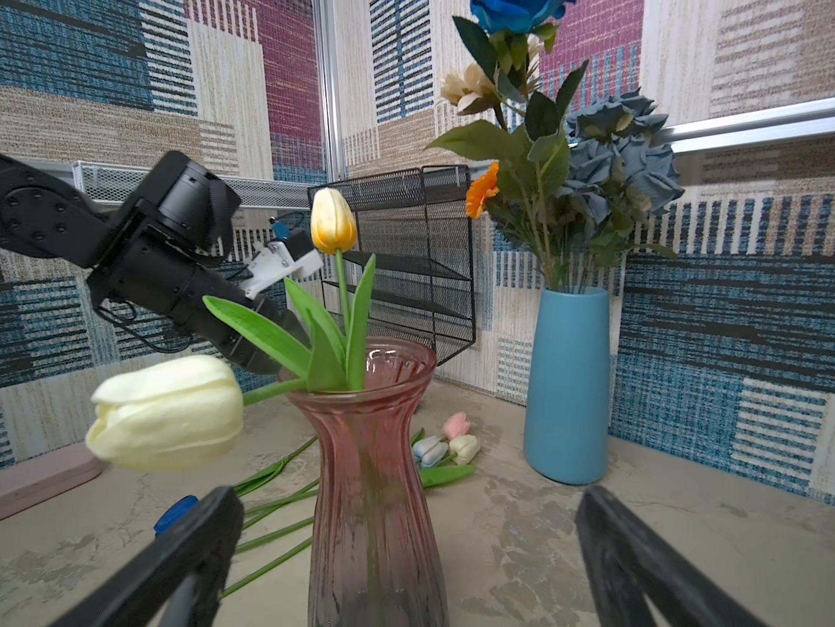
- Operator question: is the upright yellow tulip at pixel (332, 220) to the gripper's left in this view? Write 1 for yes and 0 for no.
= 1
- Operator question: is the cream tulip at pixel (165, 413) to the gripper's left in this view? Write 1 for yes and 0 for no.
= 1
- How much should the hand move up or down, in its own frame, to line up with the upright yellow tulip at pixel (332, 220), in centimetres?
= up 2.7
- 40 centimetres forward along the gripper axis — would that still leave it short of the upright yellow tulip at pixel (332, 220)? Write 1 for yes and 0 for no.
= 0
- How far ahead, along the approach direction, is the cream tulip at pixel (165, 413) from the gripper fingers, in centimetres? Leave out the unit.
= 1.8
